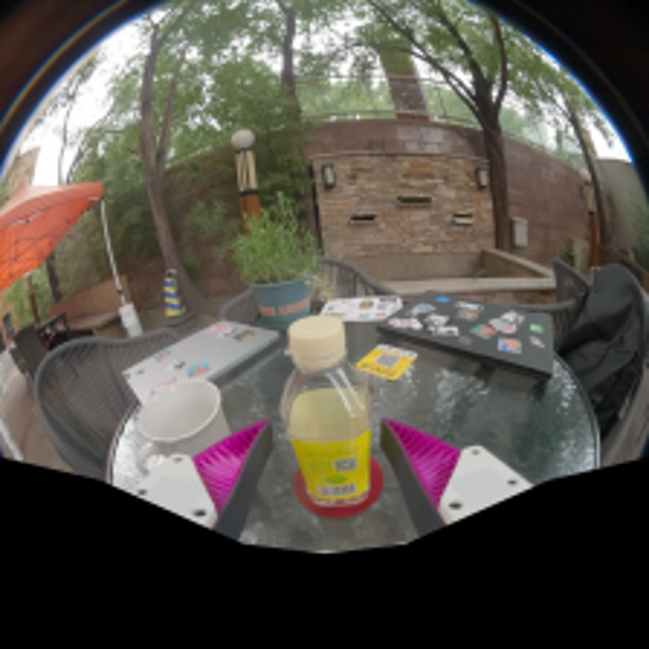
What is the depth value of pixel x=450, y=291? Roughly is fine.
1.6 m
Depth reading at pixel x=270, y=157? Roughly is fine.
2.4 m
Find the distance between pixel x=505, y=166 and the camera. Roughly is fine.
2.4 m
